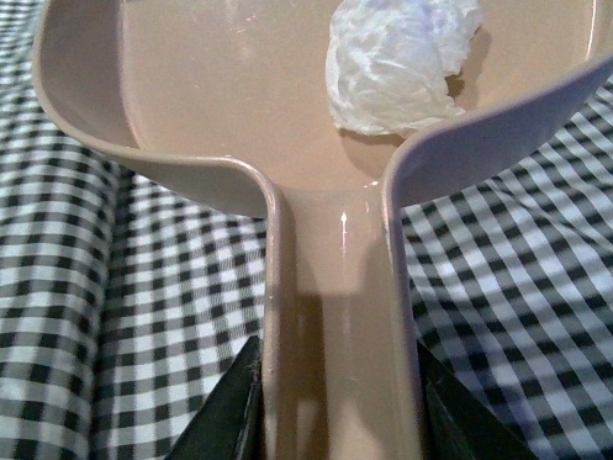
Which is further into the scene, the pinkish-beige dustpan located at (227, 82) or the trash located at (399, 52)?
pinkish-beige dustpan
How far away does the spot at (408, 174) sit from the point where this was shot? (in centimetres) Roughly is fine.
11
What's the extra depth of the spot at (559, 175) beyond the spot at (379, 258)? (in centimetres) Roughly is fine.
27
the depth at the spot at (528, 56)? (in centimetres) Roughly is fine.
17
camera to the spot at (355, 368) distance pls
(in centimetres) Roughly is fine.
9
